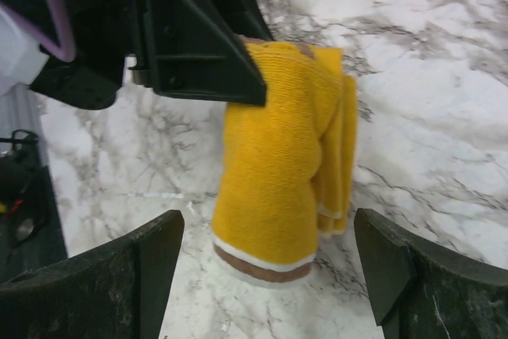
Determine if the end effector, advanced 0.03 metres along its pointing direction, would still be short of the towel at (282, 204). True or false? false
